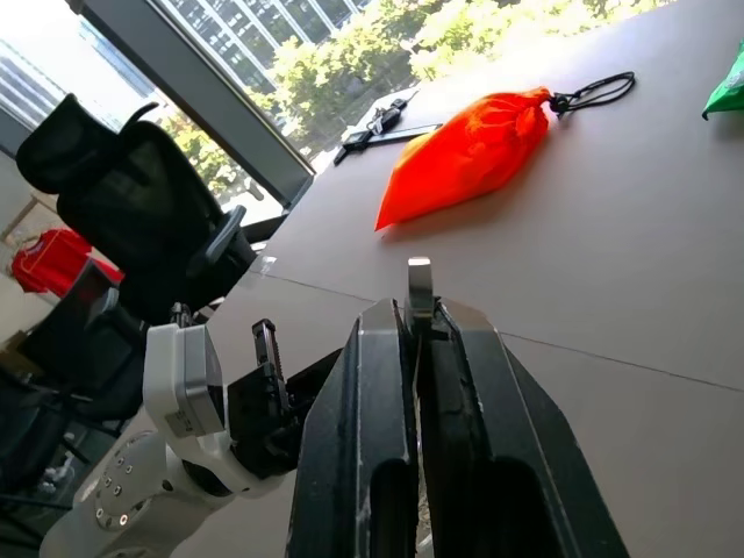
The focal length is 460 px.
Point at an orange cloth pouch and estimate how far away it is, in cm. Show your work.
Location: (456, 163)
Opposite edges: (474, 102), (516, 171)
Span in pixels = sqrt((516 - 474)^2 + (171 - 102)^2) = 81 px
Actual span: about 7.7 cm
Depth = focal length * actual span / span in pixels = 460 * 7.7 / 81 = 43.7 cm
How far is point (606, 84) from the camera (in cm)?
44.6
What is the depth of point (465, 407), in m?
0.065
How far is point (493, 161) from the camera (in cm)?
42.0
